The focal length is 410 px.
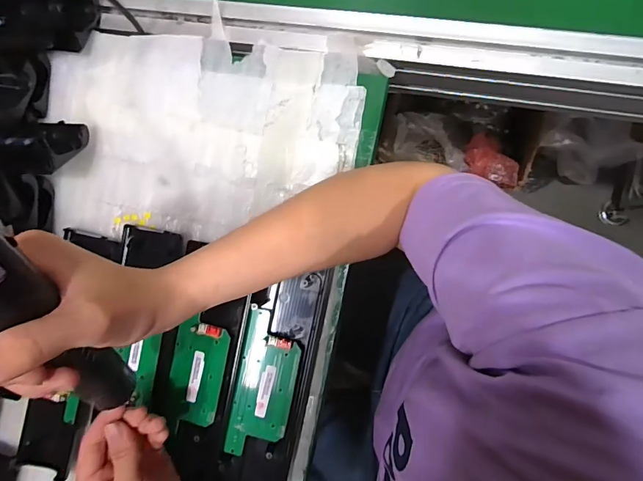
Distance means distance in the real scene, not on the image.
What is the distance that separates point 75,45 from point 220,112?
16.7 cm

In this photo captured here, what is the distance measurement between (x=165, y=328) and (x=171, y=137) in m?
0.229

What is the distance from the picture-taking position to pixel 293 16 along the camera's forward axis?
0.419 m

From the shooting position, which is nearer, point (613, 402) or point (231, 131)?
point (613, 402)

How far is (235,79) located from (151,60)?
0.095 m

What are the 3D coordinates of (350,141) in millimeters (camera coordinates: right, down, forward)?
(27, -93, 385)

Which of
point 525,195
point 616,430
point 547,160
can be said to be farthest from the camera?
point 525,195

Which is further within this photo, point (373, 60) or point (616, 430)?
point (373, 60)

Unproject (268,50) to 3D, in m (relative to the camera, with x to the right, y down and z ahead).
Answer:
(-0.051, -0.181, 0.391)

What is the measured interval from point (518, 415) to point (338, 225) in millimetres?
170

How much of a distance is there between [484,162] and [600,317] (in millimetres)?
776

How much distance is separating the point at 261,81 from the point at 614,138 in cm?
95.9

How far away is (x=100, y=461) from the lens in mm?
332

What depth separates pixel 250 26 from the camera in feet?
1.378

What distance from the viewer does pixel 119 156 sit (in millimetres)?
416

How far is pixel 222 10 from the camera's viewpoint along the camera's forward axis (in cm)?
41.1

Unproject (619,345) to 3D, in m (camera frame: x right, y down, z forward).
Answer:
(0.122, 0.043, 0.168)

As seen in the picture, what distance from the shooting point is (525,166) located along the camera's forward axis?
895 millimetres

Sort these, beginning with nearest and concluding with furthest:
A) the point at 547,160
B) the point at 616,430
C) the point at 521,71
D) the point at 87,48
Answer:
the point at 616,430
the point at 521,71
the point at 87,48
the point at 547,160

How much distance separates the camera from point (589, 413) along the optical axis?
158mm

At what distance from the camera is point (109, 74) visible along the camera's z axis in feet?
1.394

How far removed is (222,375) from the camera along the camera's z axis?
0.388m
